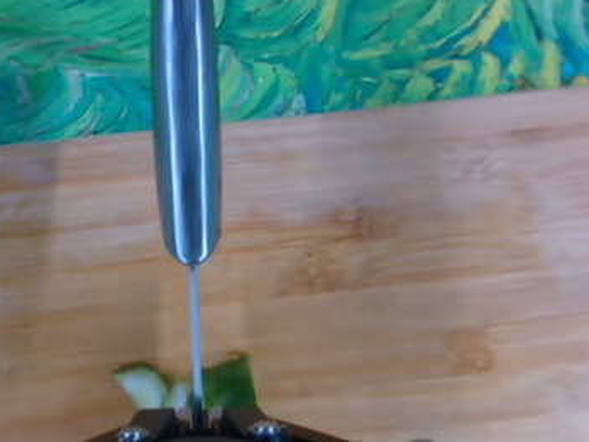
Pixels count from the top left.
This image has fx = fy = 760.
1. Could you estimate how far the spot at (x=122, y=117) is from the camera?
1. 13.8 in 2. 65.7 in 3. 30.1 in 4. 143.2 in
1.
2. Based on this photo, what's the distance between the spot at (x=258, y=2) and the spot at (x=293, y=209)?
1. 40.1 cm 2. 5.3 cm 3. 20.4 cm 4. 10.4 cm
4.
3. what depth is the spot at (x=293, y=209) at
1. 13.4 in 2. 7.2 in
1.
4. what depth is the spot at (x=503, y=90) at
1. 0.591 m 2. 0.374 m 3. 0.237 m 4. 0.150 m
2.
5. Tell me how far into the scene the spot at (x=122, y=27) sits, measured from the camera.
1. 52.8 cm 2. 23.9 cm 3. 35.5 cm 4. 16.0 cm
3.
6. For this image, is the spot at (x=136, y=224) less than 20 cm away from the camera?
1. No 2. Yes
1.
